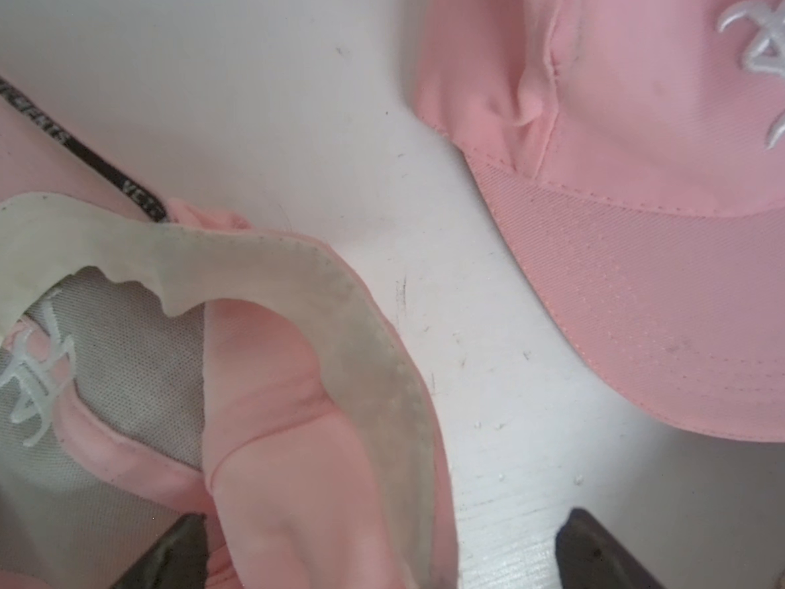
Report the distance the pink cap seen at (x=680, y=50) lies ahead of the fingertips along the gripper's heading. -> 7.6 cm
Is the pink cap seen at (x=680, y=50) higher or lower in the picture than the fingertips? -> higher
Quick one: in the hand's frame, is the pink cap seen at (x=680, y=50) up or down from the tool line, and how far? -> up 8.6 cm
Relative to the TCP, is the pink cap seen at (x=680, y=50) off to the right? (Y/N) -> Y
